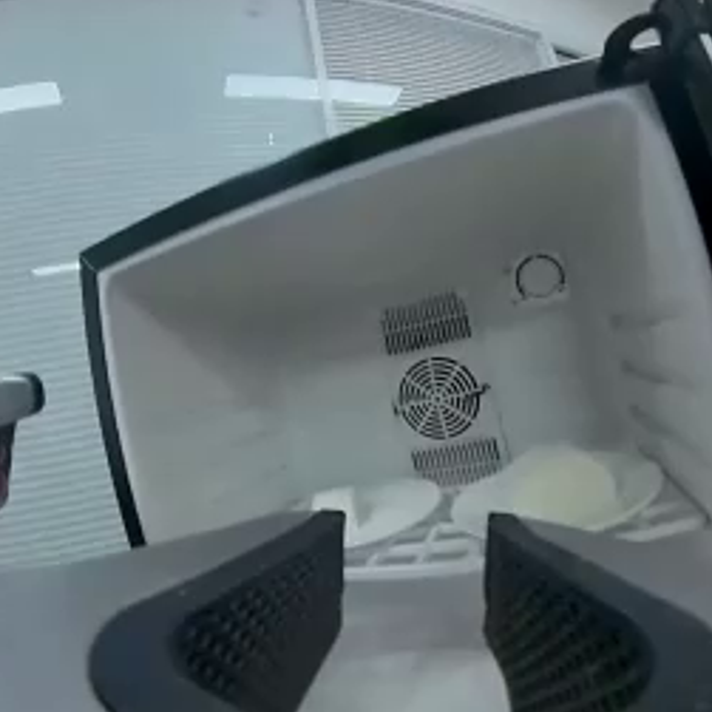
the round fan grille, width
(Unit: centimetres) 8.5
